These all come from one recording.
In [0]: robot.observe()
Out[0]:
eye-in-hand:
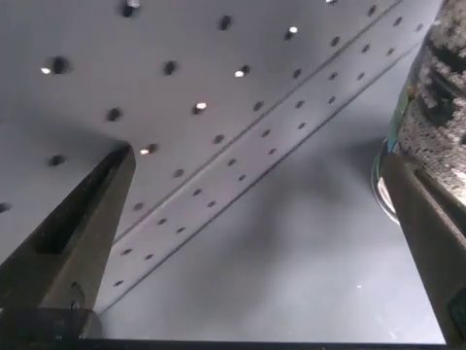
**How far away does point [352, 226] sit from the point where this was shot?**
18.3 centimeters from the camera.

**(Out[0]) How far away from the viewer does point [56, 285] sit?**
The camera is 7.0 centimeters from point [56, 285].

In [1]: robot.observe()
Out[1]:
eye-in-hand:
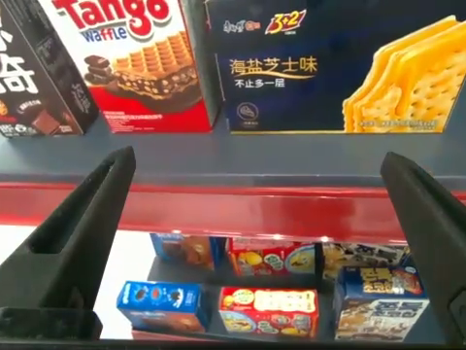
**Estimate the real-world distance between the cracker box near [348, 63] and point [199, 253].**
It's about 46.8 centimeters.

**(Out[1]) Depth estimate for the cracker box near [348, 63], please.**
I'd estimate 20.0 centimeters.

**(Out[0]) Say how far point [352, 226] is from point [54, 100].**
It's about 16.1 centimeters.

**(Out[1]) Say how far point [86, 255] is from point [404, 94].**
Looks like 20.8 centimeters.

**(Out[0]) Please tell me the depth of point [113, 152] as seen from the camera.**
It's roughly 11.8 centimeters from the lens.

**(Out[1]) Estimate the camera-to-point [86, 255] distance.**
Roughly 8.6 centimeters from the viewpoint.

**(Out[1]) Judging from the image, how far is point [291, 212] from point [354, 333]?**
roughly 36.0 centimeters

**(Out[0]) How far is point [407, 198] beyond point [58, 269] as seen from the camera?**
Point [407, 198] is farther by 3.6 centimeters.

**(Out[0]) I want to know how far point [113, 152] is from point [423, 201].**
approx 10.7 centimeters

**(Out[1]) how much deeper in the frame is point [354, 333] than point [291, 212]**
About 25.2 centimeters further away.

